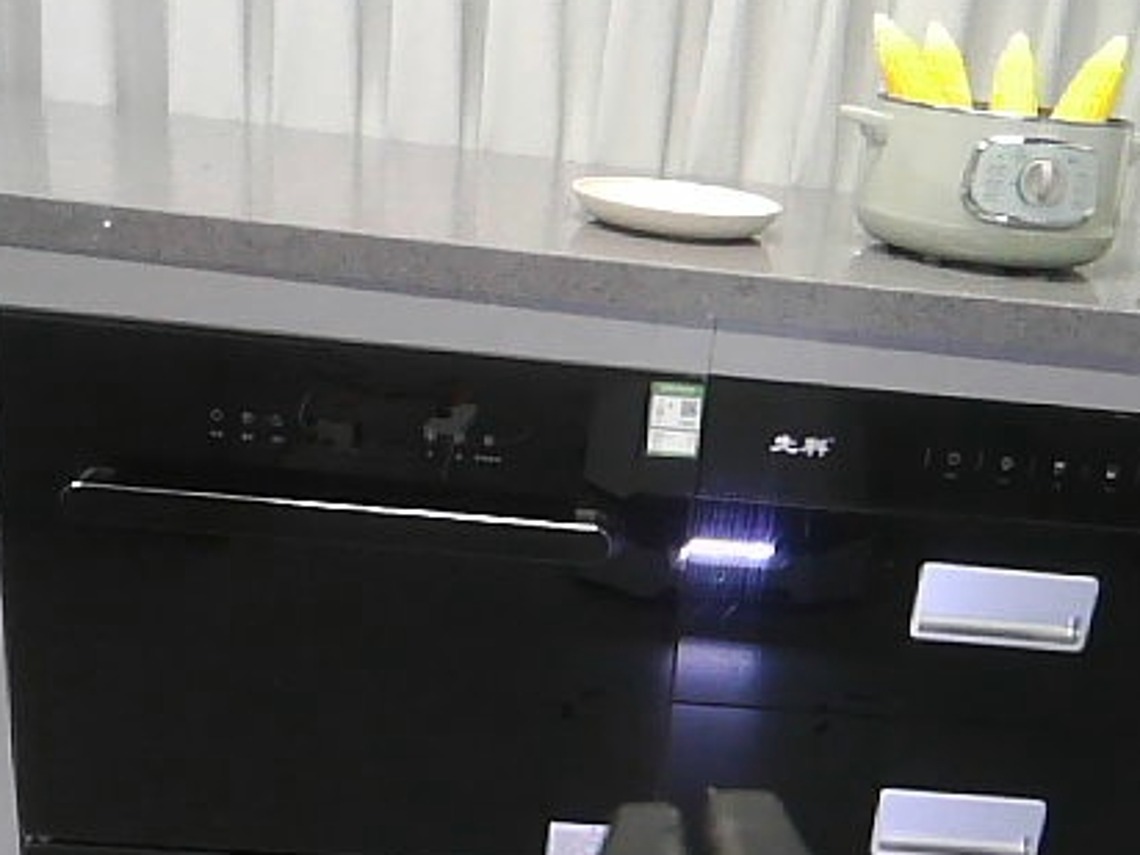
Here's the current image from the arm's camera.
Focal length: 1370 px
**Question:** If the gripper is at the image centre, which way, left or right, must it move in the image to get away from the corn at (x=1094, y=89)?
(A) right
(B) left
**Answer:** (B)

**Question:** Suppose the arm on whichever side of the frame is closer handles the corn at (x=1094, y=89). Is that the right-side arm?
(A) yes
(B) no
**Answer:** (A)

